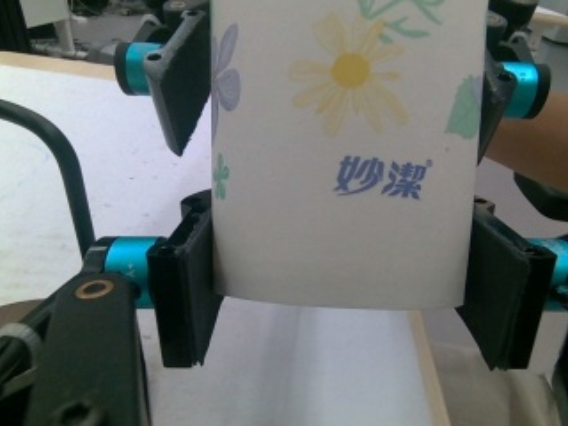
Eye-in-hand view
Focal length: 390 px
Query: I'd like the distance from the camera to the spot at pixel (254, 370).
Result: It's about 20 cm away.
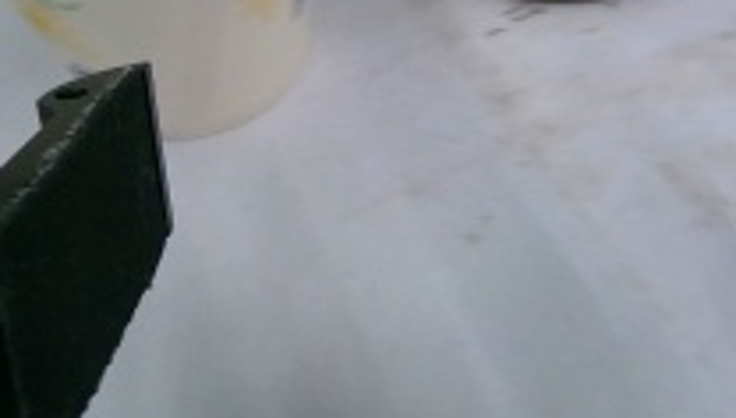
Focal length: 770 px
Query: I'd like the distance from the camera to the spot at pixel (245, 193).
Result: It's about 15 cm away.
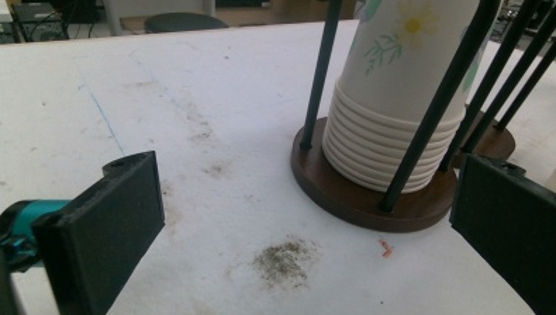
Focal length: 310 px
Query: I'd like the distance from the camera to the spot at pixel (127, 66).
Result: It's about 30 cm away.
